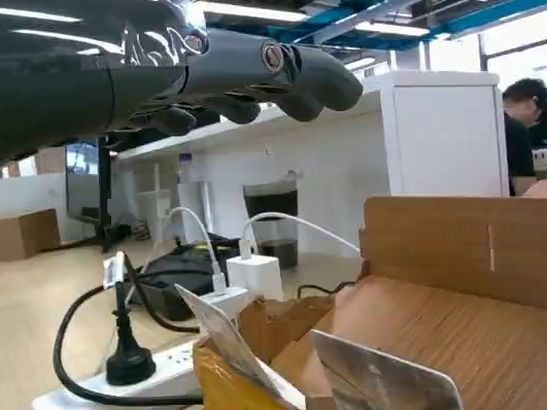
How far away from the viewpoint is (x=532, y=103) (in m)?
2.041

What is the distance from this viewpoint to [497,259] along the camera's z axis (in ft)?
0.861

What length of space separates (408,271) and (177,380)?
0.190m

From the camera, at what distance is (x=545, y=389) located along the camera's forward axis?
7.94 inches

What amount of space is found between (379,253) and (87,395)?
23.4 cm

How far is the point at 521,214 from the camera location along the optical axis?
24.9 cm

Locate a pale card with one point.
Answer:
[394, 404]

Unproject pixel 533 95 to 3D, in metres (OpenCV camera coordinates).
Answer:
(1.163, -0.493, 2.035)

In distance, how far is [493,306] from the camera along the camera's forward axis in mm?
263

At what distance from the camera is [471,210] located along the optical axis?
27.1 centimetres

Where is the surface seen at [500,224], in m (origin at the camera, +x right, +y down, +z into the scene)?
(0.130, 0.011, 0.259)

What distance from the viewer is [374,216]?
0.330m

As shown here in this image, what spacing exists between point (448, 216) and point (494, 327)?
0.070m

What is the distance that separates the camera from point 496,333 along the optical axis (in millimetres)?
243
